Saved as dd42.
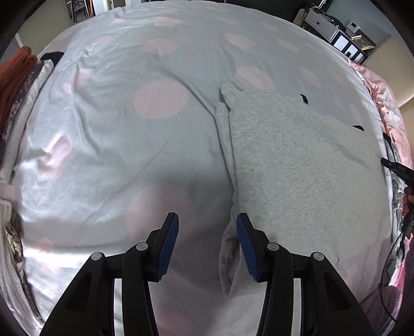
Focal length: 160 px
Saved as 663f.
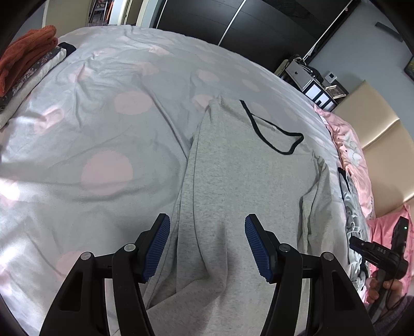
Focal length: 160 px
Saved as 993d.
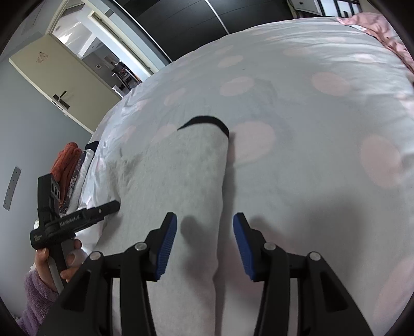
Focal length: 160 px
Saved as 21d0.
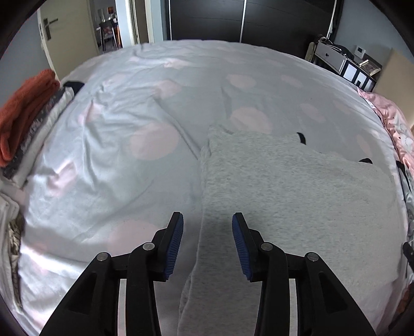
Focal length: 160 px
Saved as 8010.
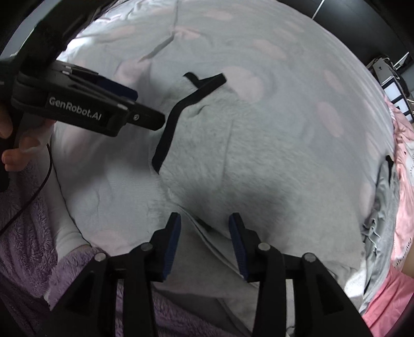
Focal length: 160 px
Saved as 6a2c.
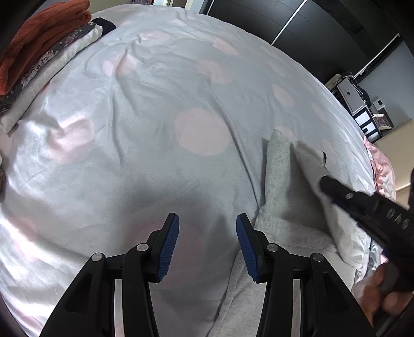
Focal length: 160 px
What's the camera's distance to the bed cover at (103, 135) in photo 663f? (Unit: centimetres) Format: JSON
{"answer_cm": 19.7}

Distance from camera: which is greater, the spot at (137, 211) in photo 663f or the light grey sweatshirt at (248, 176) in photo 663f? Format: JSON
{"answer": "light grey sweatshirt at (248, 176) in photo 663f"}

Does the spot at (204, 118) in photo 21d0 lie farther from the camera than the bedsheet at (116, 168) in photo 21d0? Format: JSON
{"answer": true}

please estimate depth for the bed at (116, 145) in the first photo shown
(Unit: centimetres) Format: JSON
{"answer_cm": 16.0}

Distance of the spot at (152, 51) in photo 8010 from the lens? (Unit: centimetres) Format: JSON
{"answer_cm": 20.4}

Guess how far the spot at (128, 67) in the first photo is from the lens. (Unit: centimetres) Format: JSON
{"answer_cm": 19.1}

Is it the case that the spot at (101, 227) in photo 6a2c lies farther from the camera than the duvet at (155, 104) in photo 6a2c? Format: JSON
{"answer": false}

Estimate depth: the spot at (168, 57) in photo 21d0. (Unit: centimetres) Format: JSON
{"answer_cm": 39.6}

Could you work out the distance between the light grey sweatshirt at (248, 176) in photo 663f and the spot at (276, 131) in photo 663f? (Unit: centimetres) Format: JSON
{"answer_cm": 20.9}

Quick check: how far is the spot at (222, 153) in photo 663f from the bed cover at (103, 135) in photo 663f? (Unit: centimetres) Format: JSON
{"answer_cm": 18.3}

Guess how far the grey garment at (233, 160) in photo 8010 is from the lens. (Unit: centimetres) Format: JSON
{"answer_cm": 11.7}

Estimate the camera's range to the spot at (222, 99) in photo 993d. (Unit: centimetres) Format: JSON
{"answer_cm": 27.0}

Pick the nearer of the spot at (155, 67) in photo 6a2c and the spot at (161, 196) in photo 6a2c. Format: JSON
{"answer": "spot at (161, 196) in photo 6a2c"}

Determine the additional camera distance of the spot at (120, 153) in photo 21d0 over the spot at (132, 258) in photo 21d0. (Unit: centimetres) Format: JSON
{"answer_cm": 13.6}

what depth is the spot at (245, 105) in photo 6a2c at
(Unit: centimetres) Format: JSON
{"answer_cm": 24.1}

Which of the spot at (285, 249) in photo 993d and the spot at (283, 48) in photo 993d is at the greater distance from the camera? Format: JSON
{"answer": "spot at (283, 48) in photo 993d"}

